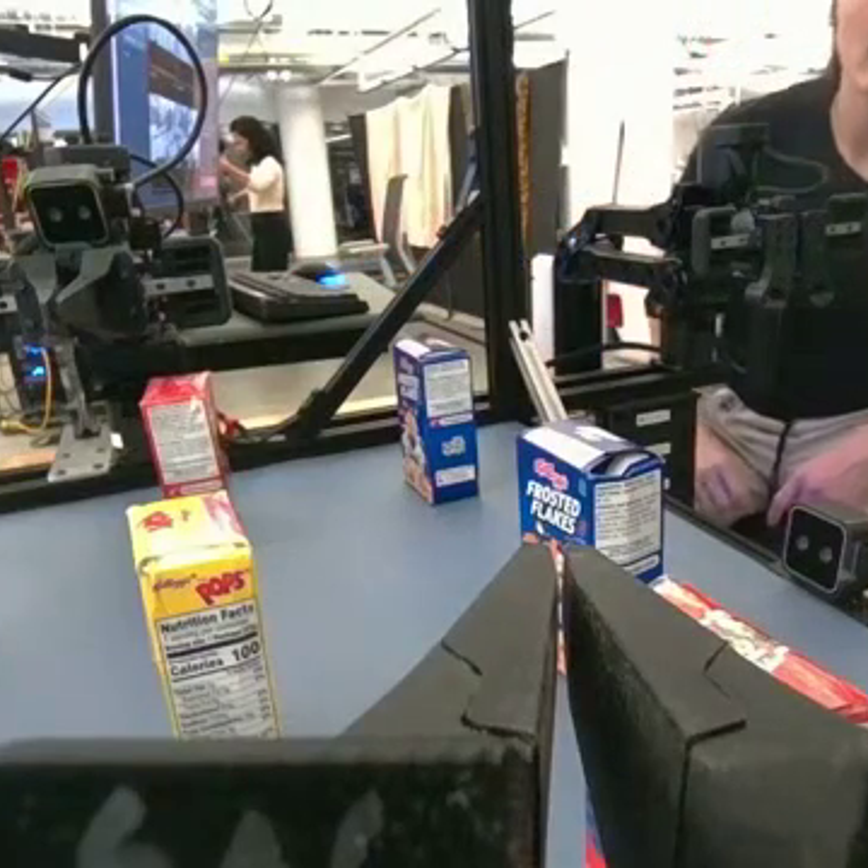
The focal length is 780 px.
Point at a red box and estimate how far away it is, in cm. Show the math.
Position in the image: (177, 399)
Opposite edges: (149, 441), (218, 428)
Apparent size = sqrt((218 - 149)**2 + (441 - 428)**2) = 70 px
True size ~ 4.6 cm
Depth = focal length * true size / apparent size = 780 * 4.6 / 70 = 51.3 cm
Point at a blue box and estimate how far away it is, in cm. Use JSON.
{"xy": [589, 478], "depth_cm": 35.1}
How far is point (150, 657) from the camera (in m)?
0.444
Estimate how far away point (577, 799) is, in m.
0.324
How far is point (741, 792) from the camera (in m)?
0.048
